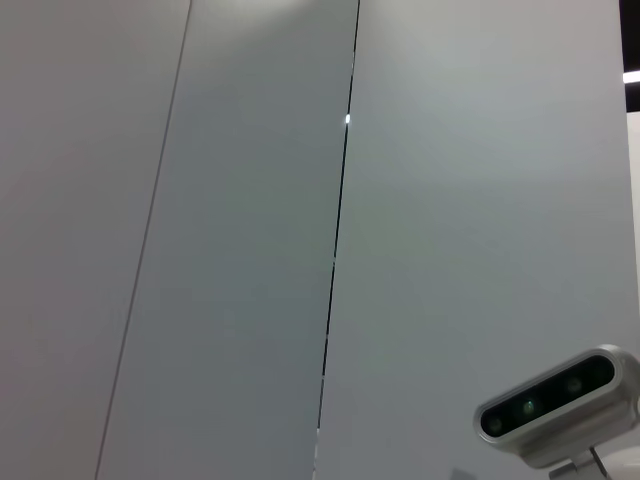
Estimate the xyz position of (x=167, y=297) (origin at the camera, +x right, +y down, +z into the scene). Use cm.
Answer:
(-14.0, 5.3, 58.7)

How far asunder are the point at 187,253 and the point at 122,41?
20.8 centimetres

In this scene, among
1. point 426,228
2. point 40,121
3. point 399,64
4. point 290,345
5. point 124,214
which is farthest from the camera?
point 399,64

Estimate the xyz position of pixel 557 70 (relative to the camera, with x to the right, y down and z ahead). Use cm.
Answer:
(34.9, -24.7, 88.0)

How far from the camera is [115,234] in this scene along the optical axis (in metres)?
0.53

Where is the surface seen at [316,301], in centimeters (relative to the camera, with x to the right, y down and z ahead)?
(0.5, 8.5, 87.4)

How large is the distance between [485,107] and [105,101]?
58.2 cm

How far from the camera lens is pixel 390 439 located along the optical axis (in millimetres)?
805

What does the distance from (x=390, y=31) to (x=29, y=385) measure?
826mm

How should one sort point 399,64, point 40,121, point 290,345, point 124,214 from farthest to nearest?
point 399,64 > point 290,345 > point 124,214 > point 40,121

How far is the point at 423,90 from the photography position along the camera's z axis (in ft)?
3.17

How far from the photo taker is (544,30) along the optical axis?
35.80 inches

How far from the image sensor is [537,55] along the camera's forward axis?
0.90 meters

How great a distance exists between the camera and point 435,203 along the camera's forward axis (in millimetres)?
891

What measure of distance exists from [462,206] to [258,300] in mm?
333

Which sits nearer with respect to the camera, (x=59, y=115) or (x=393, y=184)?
(x=59, y=115)

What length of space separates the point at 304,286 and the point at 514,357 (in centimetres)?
28.8

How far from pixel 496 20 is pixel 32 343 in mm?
816

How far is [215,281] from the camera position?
25.99 inches

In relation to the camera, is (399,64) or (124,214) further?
(399,64)

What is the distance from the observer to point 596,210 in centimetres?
79.4

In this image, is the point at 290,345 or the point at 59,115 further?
the point at 290,345

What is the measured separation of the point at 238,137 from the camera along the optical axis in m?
0.72
